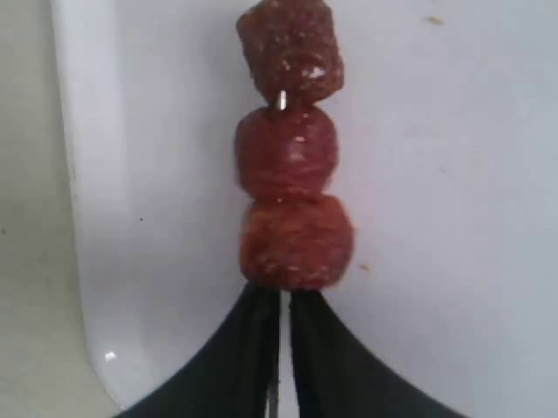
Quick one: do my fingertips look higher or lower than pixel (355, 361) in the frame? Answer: higher
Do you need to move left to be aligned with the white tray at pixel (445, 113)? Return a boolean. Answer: false
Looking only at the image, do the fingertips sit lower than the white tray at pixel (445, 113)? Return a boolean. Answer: true
